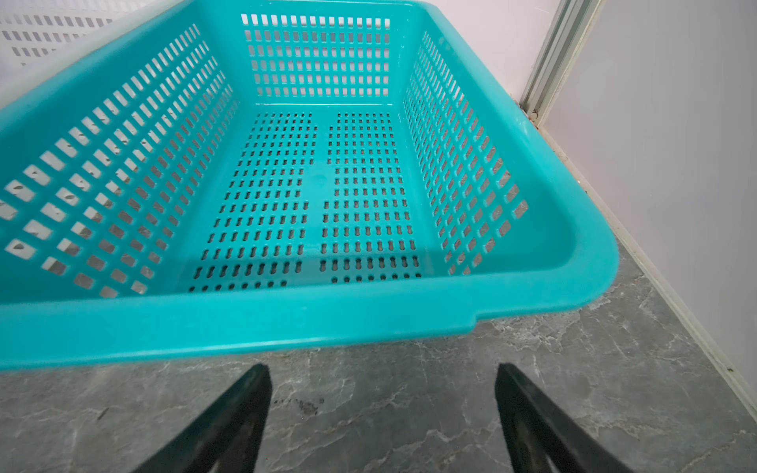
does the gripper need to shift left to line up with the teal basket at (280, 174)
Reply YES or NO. YES
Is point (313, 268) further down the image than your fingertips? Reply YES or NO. NO
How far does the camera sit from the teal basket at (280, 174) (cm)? 26.6 cm
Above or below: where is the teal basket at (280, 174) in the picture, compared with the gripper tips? above
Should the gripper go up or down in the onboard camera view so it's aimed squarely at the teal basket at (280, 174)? up
